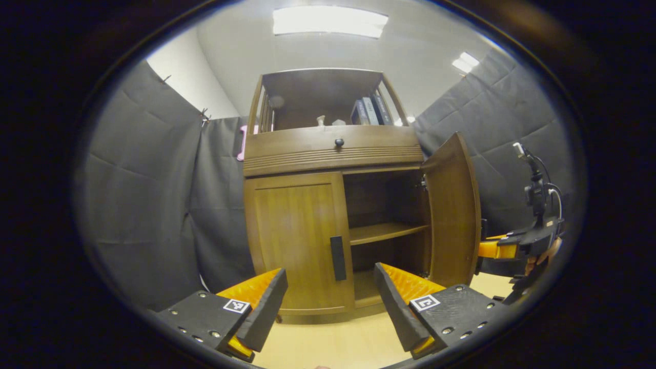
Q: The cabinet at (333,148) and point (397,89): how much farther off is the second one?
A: Along the optical axis, point (397,89) lies beyond the cabinet at (333,148) by 1292 mm.
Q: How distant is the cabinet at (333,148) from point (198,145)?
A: The Euclidean distance from point (198,145) to the cabinet at (333,148) measures 1204 mm.
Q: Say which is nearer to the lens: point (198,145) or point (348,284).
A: Looking at point (198,145) and point (348,284), the camera sits closer to point (348,284).
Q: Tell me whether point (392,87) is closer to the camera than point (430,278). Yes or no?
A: no
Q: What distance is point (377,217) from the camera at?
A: From the viewpoint of this photo, point (377,217) is 841 mm away.
